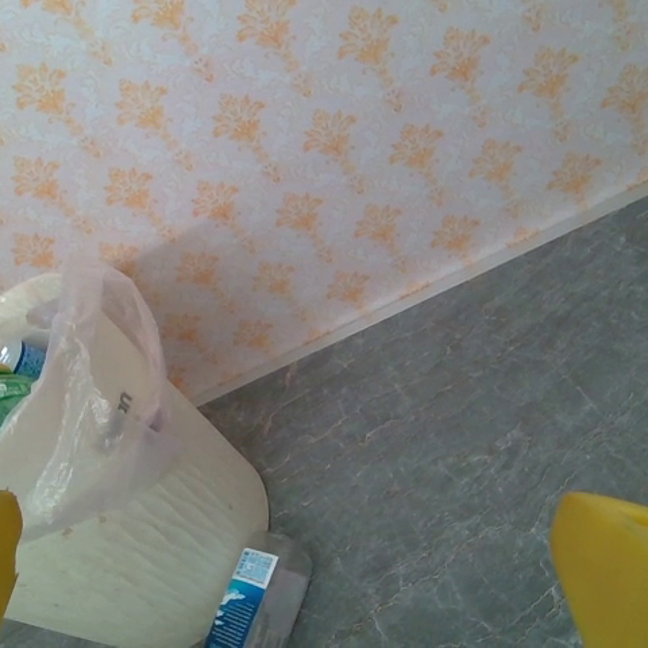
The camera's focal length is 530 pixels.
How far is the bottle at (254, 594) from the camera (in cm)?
47.1
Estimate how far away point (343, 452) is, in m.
0.551
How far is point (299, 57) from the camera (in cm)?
49.5
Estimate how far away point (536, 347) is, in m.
0.512
